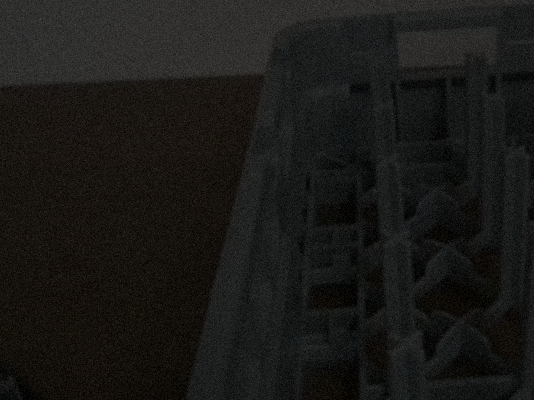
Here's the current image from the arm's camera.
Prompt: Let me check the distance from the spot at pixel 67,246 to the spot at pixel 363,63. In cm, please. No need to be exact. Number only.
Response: 21

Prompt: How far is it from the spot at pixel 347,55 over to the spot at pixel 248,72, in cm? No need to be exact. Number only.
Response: 22

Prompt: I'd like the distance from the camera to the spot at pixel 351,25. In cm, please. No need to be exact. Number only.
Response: 43

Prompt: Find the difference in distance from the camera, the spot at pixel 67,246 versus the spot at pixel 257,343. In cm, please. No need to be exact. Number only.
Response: 21

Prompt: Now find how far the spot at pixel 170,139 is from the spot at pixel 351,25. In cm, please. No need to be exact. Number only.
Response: 19

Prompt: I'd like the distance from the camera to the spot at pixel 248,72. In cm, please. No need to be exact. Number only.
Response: 64

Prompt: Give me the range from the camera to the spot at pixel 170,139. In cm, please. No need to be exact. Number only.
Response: 56

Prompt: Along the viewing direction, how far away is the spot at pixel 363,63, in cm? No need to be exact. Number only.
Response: 44

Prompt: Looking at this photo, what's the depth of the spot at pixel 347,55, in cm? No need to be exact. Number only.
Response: 43

